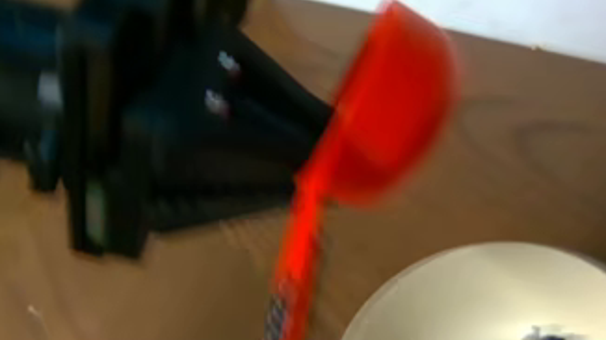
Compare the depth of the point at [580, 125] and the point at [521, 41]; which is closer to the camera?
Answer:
The point at [580, 125]
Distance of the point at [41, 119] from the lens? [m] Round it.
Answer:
Around 0.18 m
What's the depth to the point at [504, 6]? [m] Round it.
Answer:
Around 0.61 m
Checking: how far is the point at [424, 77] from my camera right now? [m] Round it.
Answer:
Around 0.17 m
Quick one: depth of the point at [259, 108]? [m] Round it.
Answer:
Around 0.21 m
